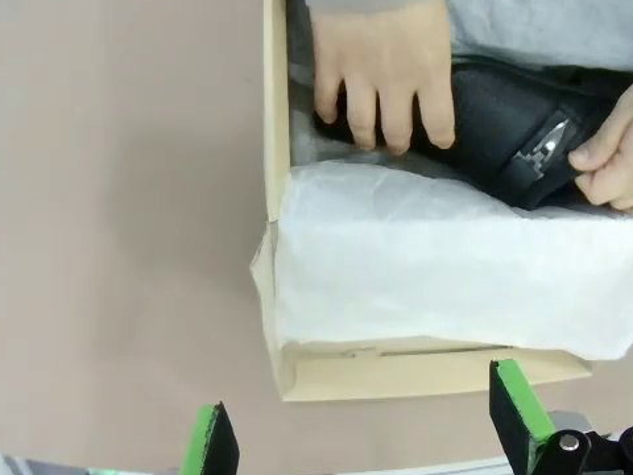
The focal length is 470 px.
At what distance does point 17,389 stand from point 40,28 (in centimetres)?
40.3

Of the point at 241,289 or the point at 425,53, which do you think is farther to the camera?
the point at 241,289

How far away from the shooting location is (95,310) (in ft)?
1.448

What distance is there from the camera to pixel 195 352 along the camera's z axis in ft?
1.513

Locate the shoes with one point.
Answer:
(501, 128)

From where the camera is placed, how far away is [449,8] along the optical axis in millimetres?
271

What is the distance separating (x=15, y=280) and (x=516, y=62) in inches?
19.55

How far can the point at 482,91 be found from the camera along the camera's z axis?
0.955 feet

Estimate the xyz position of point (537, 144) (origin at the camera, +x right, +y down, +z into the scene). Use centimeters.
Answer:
(14.4, -6.2, 28.6)

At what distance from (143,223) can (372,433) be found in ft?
1.101

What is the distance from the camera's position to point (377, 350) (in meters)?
0.468

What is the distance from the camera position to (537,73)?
0.956 ft

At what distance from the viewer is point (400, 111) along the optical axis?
0.291 m

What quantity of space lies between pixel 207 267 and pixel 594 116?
343mm

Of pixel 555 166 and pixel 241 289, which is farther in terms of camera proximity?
pixel 241 289

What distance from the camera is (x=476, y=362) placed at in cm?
46.5

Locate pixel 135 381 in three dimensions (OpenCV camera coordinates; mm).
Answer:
(-196, 153, 471)
